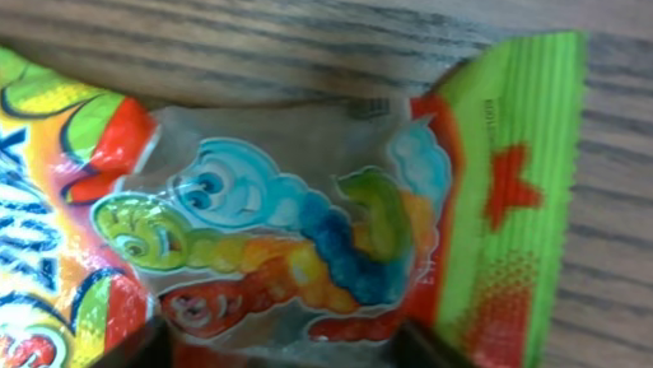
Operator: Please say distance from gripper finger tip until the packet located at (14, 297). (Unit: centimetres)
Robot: My estimate: 6.5 centimetres.
